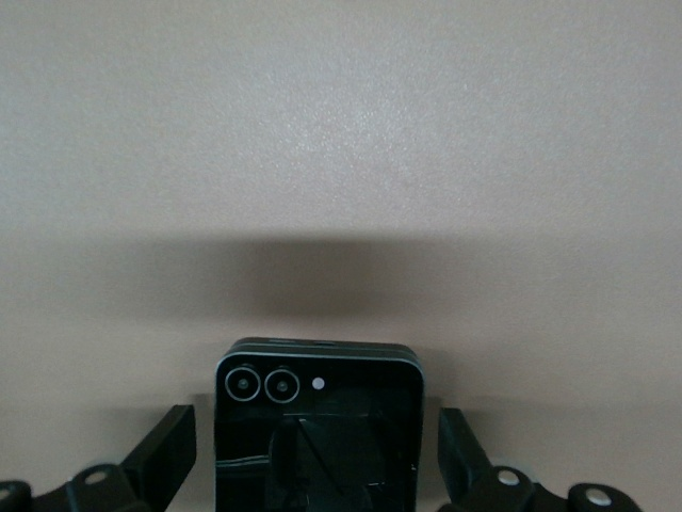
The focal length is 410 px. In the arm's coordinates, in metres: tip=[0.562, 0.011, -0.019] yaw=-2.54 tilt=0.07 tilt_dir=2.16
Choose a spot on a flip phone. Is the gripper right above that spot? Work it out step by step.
Flip phone: at (318, 427)
Spot straight below the gripper: (318, 416)
Gap right in the picture ≈ 0.002 m
Gap up in the picture ≈ 0.011 m (measured parallel to the ground, though from here the point appears below the landing spot)
Picture right, in the arm's axes = (cos(yaw), sin(yaw)) = (cos(-2.54), sin(-2.54)) = (-0.824, -0.566)
Picture up, in the arm's axes = (-sin(yaw), cos(yaw)) = (0.566, -0.824)
Move = gap right × picture right + gap up × picture up = 0.002 × (-0.824, -0.566) + 0.011 × (0.566, -0.824) = (0.005, -0.010) m
New position = tip + move = (0.562, 0.011) + (0.005, -0.010) = (0.567, 0.001) m
Distance to move = √(0.005² + (-0.010)²) = 0.011 m
Lined up (within 0.02 m)? 0.011 < 0.02, so yes
